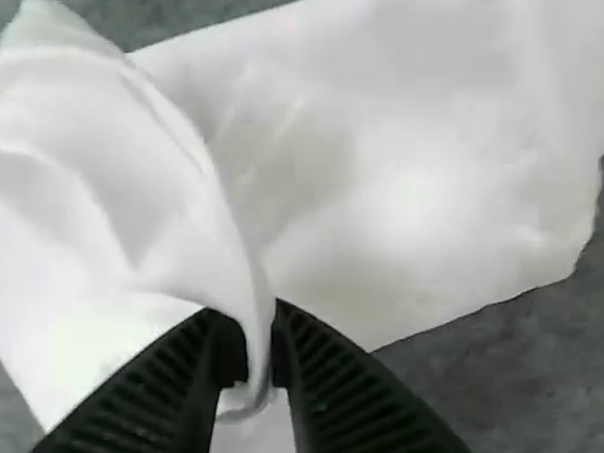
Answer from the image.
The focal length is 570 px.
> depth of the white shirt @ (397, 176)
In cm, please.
About 18.0 cm.
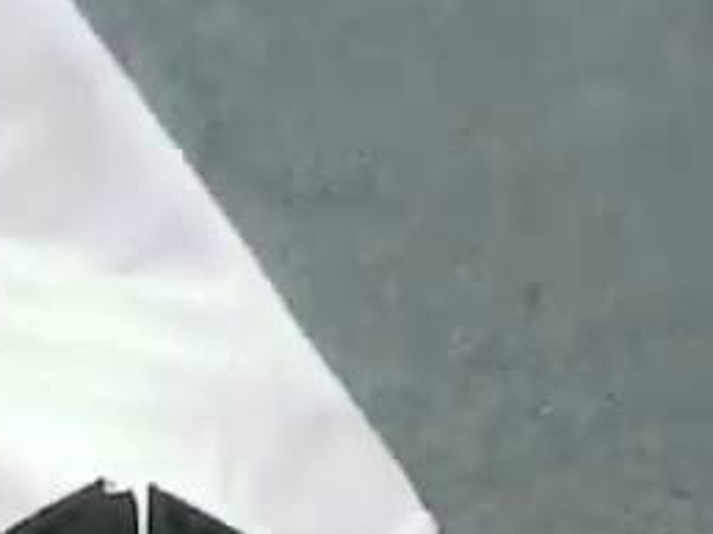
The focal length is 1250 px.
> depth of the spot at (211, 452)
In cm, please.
About 30.6 cm.
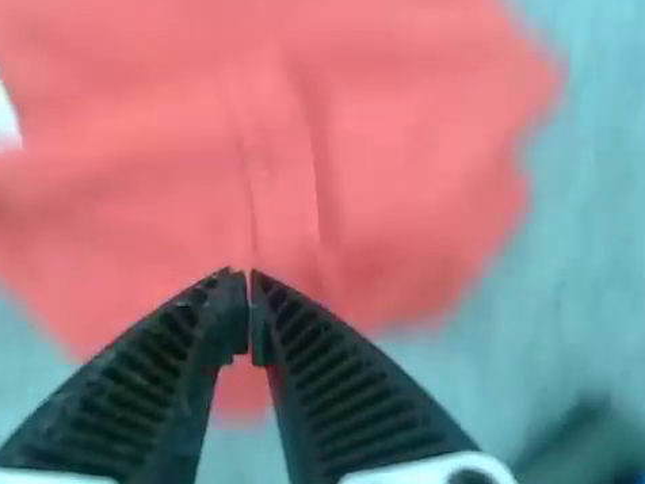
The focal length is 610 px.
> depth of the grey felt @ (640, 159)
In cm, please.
About 20.2 cm.
